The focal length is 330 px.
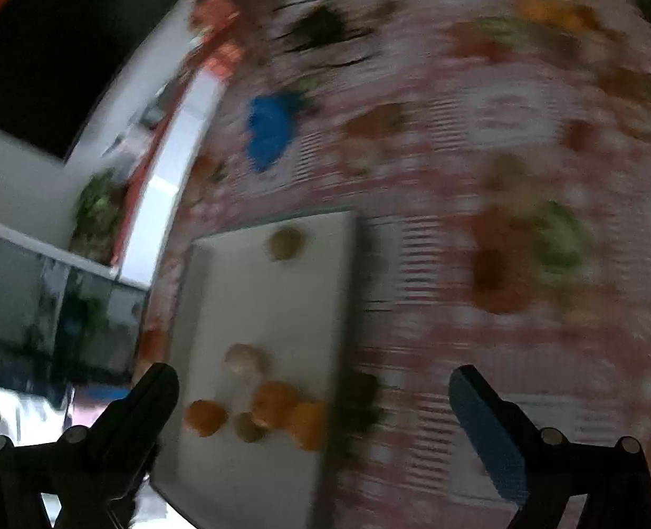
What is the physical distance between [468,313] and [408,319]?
0.040 m

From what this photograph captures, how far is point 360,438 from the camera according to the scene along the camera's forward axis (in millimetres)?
196

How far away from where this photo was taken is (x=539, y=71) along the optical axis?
200 mm

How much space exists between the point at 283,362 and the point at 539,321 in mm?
190

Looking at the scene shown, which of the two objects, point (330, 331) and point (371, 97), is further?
point (371, 97)

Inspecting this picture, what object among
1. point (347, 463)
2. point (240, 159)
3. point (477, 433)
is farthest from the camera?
point (240, 159)

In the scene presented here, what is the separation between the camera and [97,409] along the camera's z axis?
0.891 meters

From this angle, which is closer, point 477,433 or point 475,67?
point 477,433

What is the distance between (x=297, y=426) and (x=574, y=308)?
0.611ft

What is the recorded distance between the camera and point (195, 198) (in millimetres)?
398

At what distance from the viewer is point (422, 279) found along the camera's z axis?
212 mm

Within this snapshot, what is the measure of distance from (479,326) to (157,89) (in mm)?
2340

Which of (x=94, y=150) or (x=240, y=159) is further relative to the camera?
(x=94, y=150)

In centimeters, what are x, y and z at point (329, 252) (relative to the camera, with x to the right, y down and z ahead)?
(0.4, -1.0, 26.1)

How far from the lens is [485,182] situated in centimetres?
20.7

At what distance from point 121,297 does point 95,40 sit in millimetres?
1608

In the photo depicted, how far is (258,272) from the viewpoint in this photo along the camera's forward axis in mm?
303

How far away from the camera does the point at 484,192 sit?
8.07 inches

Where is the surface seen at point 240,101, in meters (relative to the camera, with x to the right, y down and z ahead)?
(-0.130, -0.256, 0.451)

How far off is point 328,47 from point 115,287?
4.732ft

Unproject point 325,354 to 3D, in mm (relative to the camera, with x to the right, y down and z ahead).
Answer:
(0, 66, 233)

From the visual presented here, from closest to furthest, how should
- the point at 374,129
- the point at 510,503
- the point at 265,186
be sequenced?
the point at 510,503, the point at 374,129, the point at 265,186

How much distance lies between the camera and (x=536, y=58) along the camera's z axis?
8.00 inches
